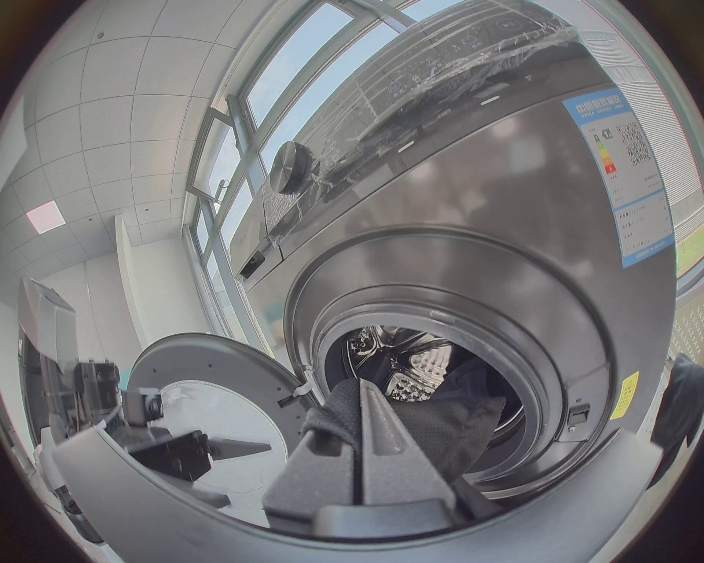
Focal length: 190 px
Question: In this picture, how far from the camera is point <266, 357>?
Answer: 30.9 cm.

Question: Does the camera see point <502, 194> at a greater distance than point <459, 231>?
Answer: No.

Question: what depth is point <490, 254> at
Answer: 11.2 cm.

